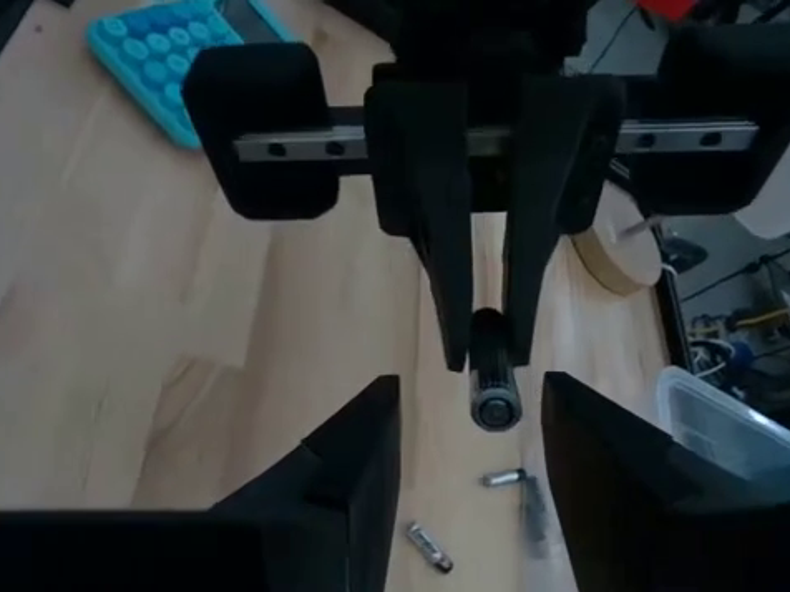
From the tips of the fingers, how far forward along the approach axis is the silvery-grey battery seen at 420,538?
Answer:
The silvery-grey battery seen at 420,538: 195 mm.
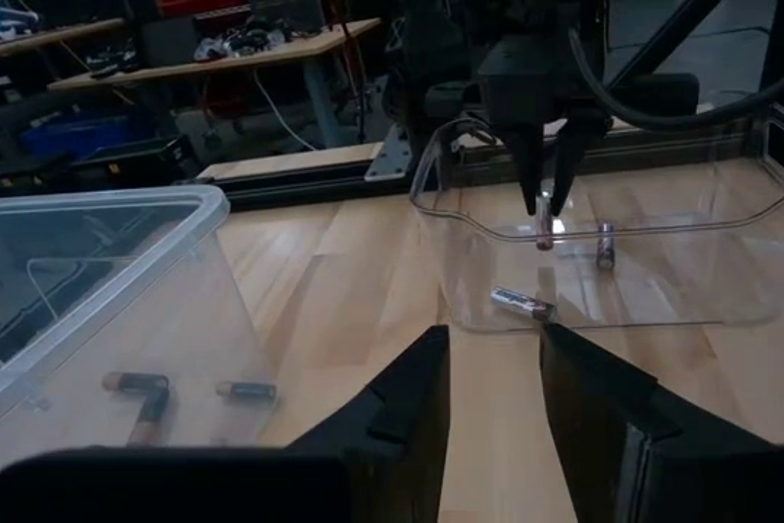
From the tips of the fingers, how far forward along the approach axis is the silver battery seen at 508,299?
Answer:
The silver battery seen at 508,299: 203 mm.
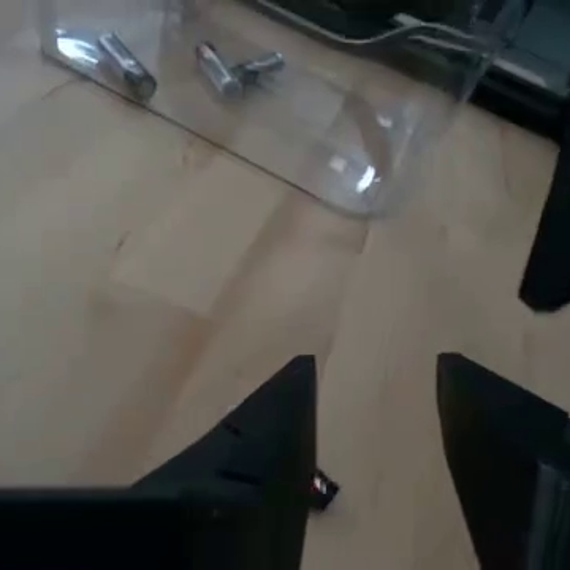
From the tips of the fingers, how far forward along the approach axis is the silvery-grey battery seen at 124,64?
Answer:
The silvery-grey battery seen at 124,64: 220 mm.
